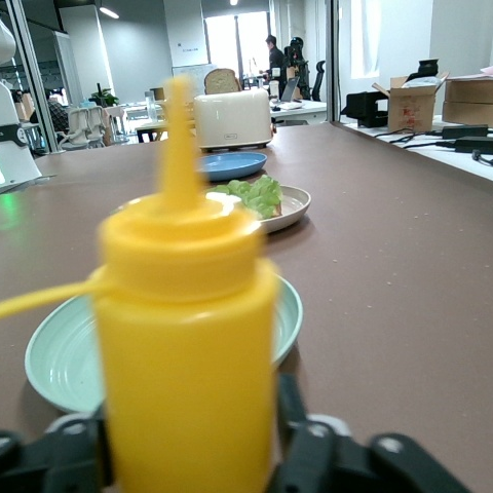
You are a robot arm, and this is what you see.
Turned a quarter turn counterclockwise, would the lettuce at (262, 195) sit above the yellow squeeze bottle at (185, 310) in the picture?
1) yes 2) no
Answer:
1
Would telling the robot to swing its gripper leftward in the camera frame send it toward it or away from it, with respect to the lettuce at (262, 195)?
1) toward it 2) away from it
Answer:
2
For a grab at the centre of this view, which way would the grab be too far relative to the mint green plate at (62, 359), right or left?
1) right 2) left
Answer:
1
